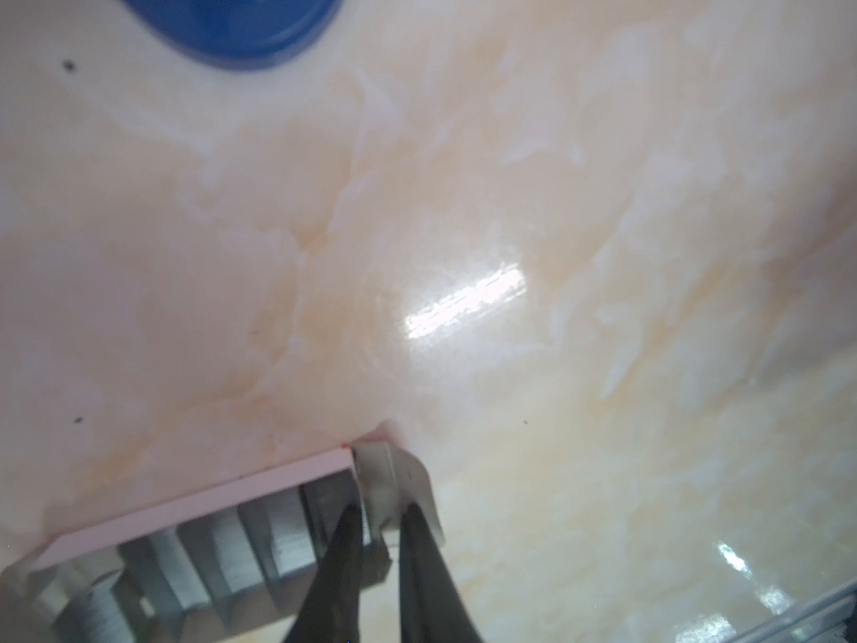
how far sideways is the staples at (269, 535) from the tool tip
Left by 26 millimeters
